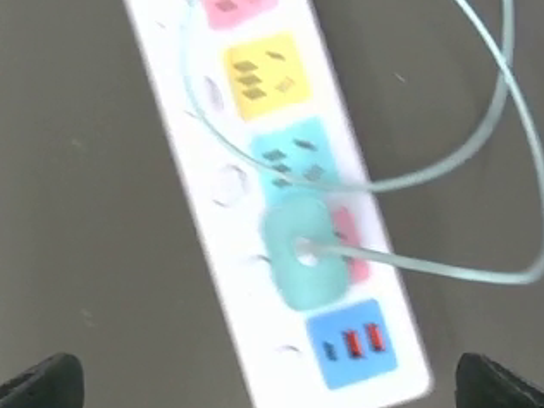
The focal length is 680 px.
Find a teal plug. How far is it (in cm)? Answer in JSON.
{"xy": [310, 281], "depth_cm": 29.6}
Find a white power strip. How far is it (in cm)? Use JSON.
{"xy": [326, 367], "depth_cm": 29.9}
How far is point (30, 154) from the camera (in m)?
0.336
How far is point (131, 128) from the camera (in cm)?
33.4
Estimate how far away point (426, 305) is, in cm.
32.8
